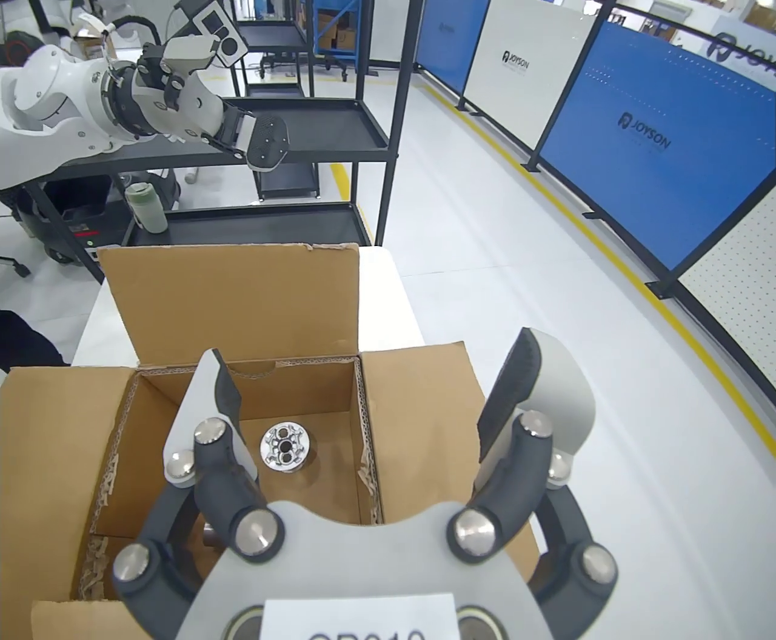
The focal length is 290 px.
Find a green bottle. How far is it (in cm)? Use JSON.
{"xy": [145, 206], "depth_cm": 86.0}
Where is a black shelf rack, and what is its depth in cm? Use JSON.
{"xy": [315, 126], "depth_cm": 73.9}
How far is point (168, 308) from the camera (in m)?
0.27
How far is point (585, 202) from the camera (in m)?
2.09
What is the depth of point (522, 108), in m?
2.38
